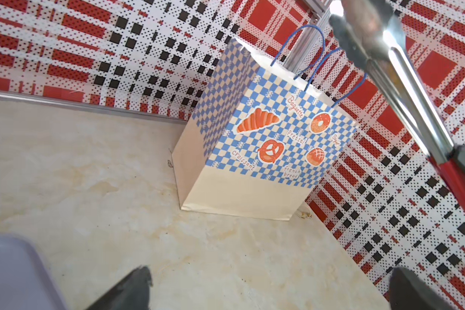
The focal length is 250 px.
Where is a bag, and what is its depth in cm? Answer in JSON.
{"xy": [265, 134], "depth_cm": 43.7}
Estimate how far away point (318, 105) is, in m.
0.454
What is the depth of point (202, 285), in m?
0.366
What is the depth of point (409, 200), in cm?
65.2
